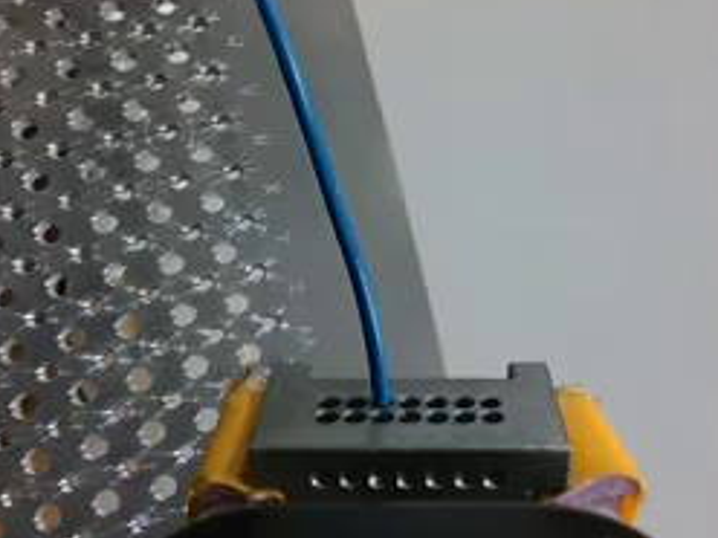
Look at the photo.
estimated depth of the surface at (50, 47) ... 0.34 m
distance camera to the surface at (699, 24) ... 0.39 m
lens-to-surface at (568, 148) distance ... 0.37 m
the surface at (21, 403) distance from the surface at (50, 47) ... 0.13 m
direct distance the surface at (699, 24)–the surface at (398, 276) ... 0.18 m
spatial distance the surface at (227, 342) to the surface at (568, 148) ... 0.17 m
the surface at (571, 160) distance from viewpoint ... 0.37 m
